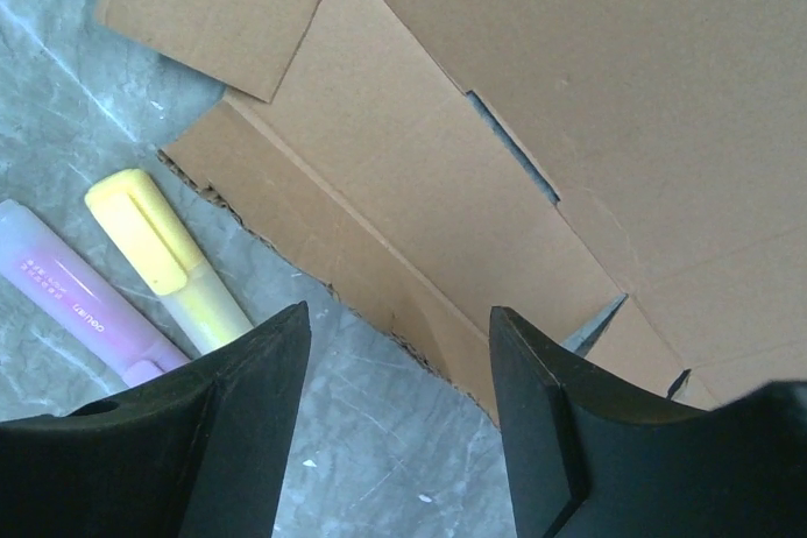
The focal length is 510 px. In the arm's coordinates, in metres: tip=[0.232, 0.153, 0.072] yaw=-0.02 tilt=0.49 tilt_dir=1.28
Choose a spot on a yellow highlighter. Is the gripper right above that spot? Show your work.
Yellow highlighter: at (129, 206)
Going straight down, the gripper lands at: (382, 240)
Offset right in the picture ≈ -0.088 m
Offset up in the picture ≈ 0.023 m
Picture right, in the arm's axes = (cos(yaw), sin(yaw)) = (cos(-0.02), sin(-0.02)) = (1.000, -0.020)
Picture up, in the arm's axes = (-sin(yaw), cos(yaw)) = (0.020, 1.000)
Move = offset right · picture right + offset up · picture up = -0.088 · (1.000, -0.020) + 0.023 · (0.020, 1.000) = (-0.088, 0.025) m
Target = tip + move = (0.232, 0.153) + (-0.088, 0.025) = (0.144, 0.178) m
Distance to move = √((-0.088)² + 0.025²) = 0.091 m
Lined up (within 0.02 m)? 0.091 ≥ 0.02, so no
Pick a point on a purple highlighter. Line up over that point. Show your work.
Purple highlighter: at (8, 235)
Going straight down, the gripper lands at: (382, 240)
Offset right in the picture ≈ -0.132 m
Offset up in the picture ≈ 0.014 m
Picture right, in the arm's axes = (cos(yaw), sin(yaw)) = (cos(-0.02), sin(-0.02)) = (1.000, -0.020)
Picture up, in the arm's axes = (-sin(yaw), cos(yaw)) = (0.020, 1.000)
Move = offset right · picture right + offset up · picture up = -0.132 · (1.000, -0.020) + 0.014 · (0.020, 1.000) = (-0.132, 0.017) m
Target = tip + move = (0.232, 0.153) + (-0.132, 0.017) = (0.100, 0.170) m
Distance to move = √((-0.132)² + 0.017²) = 0.133 m
Lined up before moving (within 0.02 m)? 0.133 ≥ 0.02, so no
